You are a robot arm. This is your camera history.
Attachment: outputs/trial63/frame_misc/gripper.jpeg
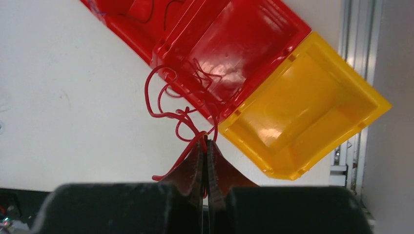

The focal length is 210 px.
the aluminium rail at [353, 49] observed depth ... 31.1 centimeters
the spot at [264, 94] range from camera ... 32.8 centimeters
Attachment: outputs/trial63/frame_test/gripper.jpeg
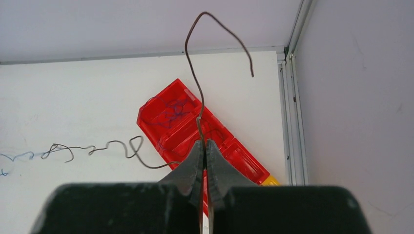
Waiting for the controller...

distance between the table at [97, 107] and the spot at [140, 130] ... 18.9 centimeters
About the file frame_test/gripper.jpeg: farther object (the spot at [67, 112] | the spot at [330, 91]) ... The spot at [67, 112]
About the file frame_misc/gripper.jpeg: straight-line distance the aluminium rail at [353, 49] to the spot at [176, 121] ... 30.4 centimeters
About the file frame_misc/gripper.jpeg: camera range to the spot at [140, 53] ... 31.8 centimeters
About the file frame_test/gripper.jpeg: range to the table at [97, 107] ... 71.7 centimeters
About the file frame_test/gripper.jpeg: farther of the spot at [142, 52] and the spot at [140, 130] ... The spot at [142, 52]
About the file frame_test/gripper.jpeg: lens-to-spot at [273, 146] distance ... 58.0 centimeters
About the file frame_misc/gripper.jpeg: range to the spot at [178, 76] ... 31.7 centimeters
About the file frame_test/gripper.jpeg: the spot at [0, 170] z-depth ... 68.8 centimeters
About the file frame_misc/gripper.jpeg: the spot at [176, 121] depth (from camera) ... 38.3 centimeters
